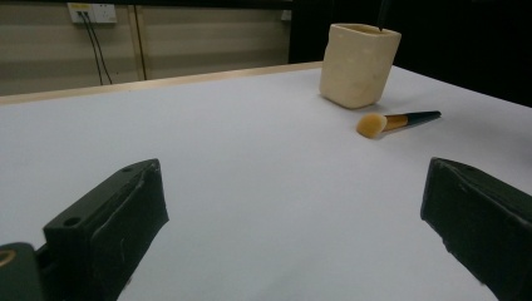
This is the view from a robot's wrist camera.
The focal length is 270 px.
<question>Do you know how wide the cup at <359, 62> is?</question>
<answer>3.9 inches.</answer>
